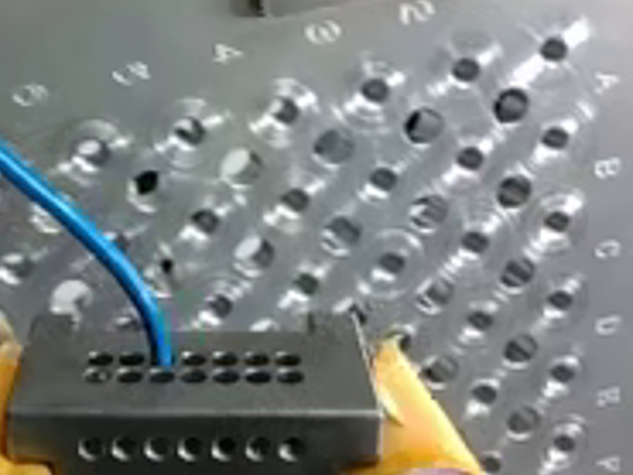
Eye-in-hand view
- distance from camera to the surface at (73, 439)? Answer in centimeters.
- 11.0 cm.
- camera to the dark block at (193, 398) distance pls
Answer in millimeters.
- 112 mm.
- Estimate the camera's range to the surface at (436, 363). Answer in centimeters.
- 24.9 cm.
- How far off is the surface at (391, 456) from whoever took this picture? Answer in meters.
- 0.117 m.
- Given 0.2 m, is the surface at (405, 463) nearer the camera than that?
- Yes.
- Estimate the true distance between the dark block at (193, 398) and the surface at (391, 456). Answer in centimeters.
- 2.3 cm.
